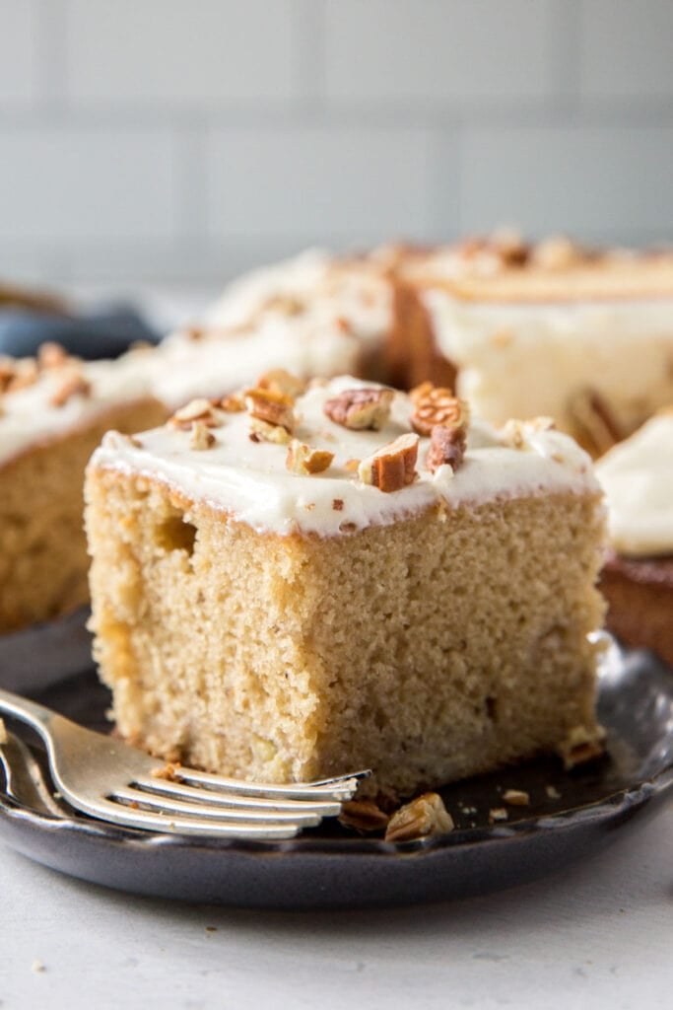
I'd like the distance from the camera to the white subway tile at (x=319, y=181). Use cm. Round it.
121
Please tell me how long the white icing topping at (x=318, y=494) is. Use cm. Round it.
10
